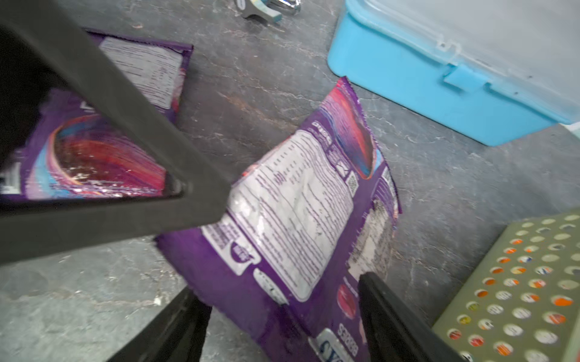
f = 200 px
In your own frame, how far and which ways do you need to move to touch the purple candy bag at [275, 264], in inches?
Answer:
Expressed in the hand's own frame, the displacement to the purple candy bag at [275, 264] is 0.2 inches to the left, 0.7 inches up and 0.1 inches back.
